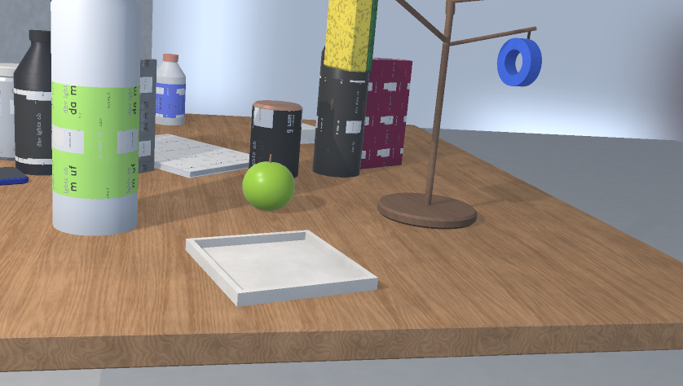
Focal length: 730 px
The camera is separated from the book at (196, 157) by 1136 mm.
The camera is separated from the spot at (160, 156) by 1120 mm.
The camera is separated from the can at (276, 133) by 1045 mm.
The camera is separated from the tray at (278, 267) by 709 mm.
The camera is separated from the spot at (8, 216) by 802 mm.
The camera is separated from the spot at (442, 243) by 844 mm.
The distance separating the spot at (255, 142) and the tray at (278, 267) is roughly 385 mm.
